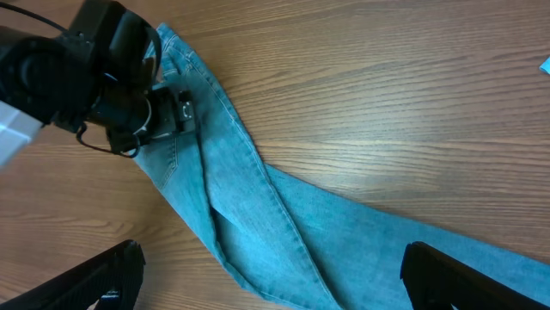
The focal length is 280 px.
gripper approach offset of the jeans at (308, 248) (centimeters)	27.0
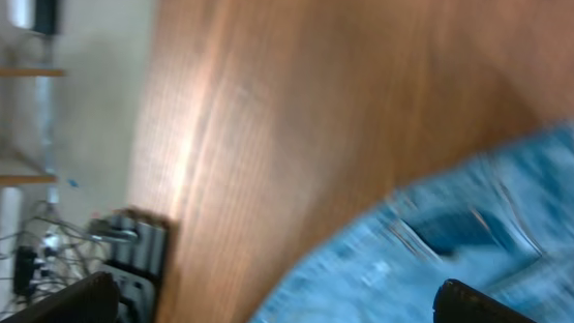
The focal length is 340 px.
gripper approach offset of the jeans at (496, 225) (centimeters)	15.5
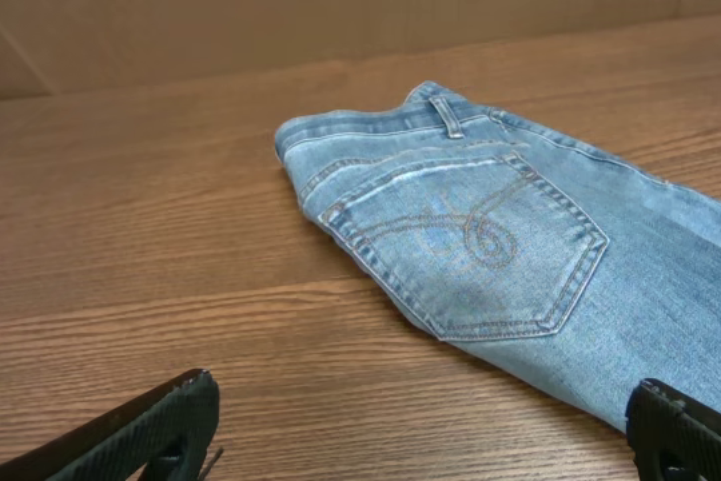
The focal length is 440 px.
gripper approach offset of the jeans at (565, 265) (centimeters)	12.1
